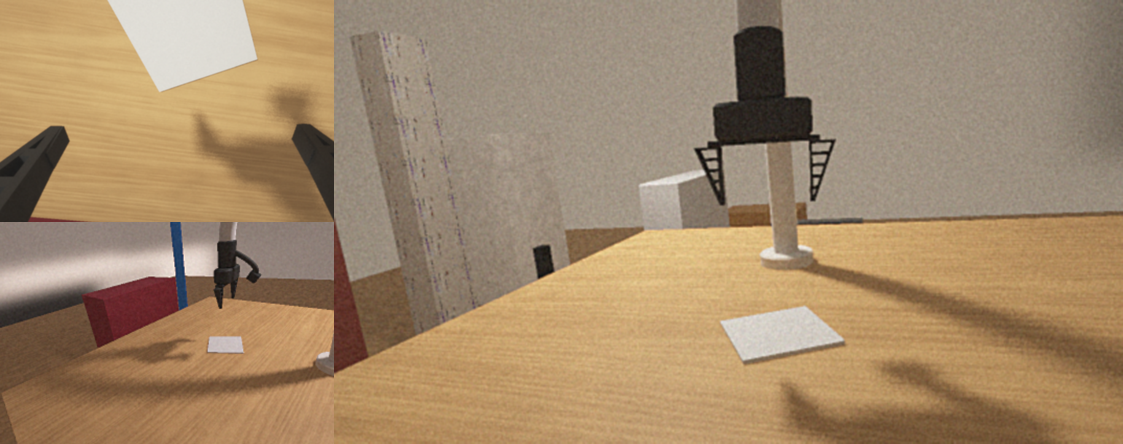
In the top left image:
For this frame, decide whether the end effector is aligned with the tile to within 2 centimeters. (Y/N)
Y

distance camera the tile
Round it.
21 centimeters

